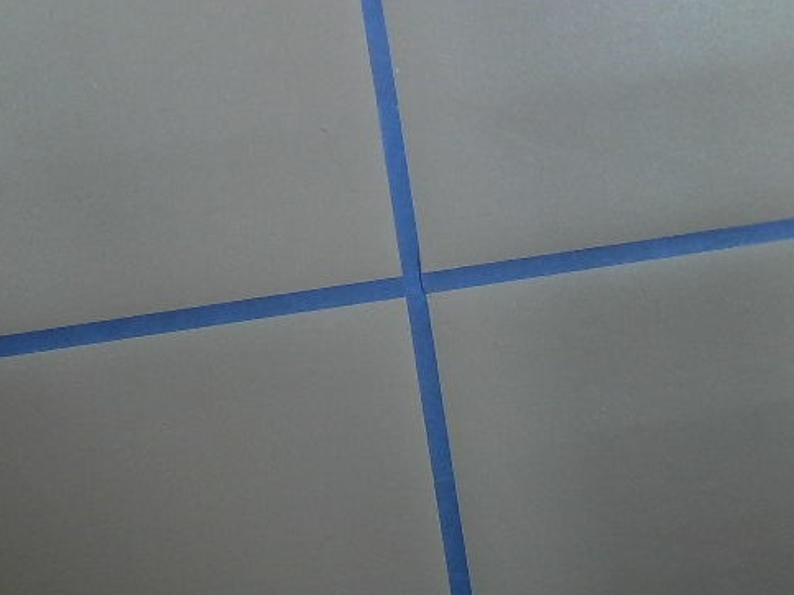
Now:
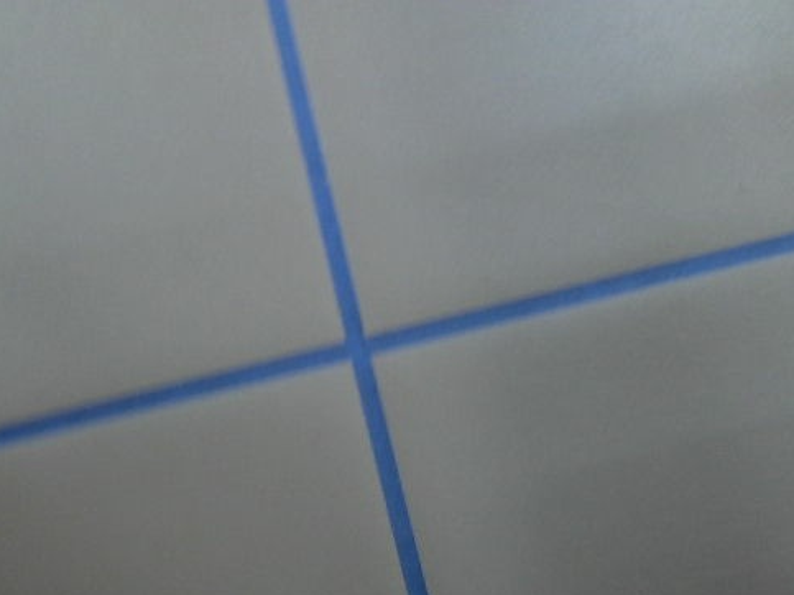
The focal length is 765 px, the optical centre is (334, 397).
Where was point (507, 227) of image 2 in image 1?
[578, 172]
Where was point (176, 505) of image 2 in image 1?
[215, 431]
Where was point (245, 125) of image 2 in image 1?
[316, 40]
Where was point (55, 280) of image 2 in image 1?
[104, 187]
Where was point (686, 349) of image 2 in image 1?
[748, 314]
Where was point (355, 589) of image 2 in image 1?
[391, 530]
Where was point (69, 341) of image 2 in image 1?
[116, 252]
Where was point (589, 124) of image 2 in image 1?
[673, 71]
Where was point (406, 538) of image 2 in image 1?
[447, 483]
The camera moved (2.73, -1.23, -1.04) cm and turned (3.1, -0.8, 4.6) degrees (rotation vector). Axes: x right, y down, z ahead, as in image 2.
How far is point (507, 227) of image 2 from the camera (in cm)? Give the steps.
In image 1: (578, 172)
Lens distortion: small
Corrected for the turn = (578, 172) rotated by (-3.1, 0.8, -4.6) degrees = (569, 196)
Disparity in x = 569 - 507 = 62 px
Pixels from centre = 569 - 334 = 235 px
Depth = (focal length * move right - pixels from centre * move ahead) / disparity = (765 * 2.73 - 235 * (-1.04)) / 62 = (2088.45 - (-244.4)) / 62 = 2332.85 / 62 = 37.6 cm
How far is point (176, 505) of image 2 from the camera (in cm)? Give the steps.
In image 1: (215, 431)
Lens distortion: small
Corrected for the turn = (215, 431) rotated by (-3.1, 0.8, -4.6) degrees = (230, 482)
Disparity in x = 230 - 176 = 54 px
Pixels from centre = 230 - 334 = -104 px
Depth = (focal length * move right - pixels from centre * move ahead) / disparity = (765 * 2.73 - (-104) * (-1.04)) / 54 = (2088.45 - 108.16) / 54 = 1980.29 / 54 = 36.7 cm
